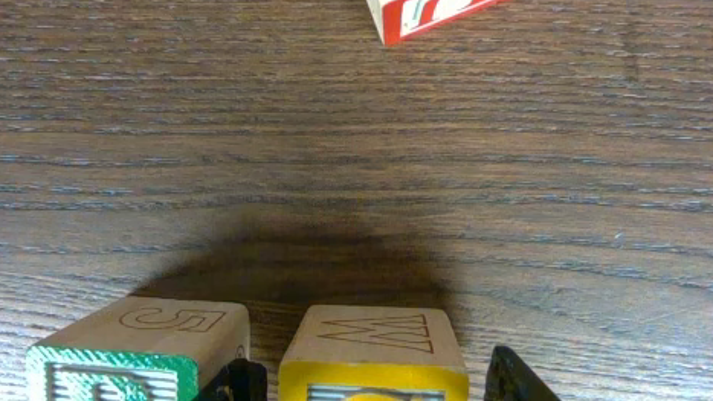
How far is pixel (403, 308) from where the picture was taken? Roughly 11.0 centimeters.
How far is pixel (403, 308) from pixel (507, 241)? The distance is about 2.7 centimeters.
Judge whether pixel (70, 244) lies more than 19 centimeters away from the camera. No
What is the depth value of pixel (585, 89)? Somewhere near 10.5 centimeters.
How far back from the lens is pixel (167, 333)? I'd estimate 9.1 centimeters.
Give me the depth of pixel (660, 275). Close to 10.6 centimeters.
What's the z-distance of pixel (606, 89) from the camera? The depth is 10.4 centimeters.
